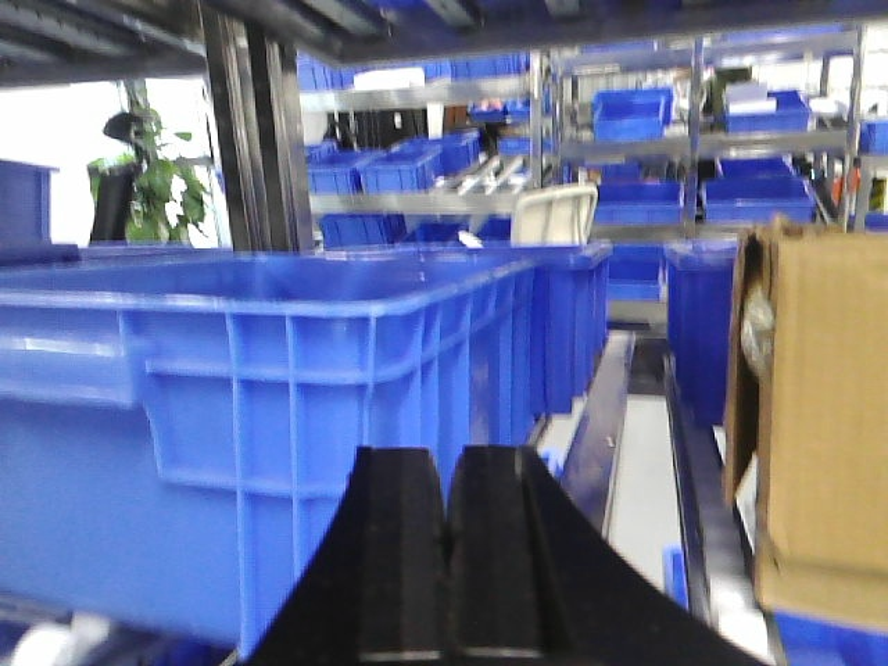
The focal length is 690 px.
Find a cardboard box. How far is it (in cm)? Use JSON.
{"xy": [812, 416], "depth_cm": 32.1}
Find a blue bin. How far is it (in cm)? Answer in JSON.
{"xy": [698, 264], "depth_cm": 61.9}
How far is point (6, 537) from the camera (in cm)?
35.9
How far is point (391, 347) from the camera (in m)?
0.28
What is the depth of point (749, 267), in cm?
34.6
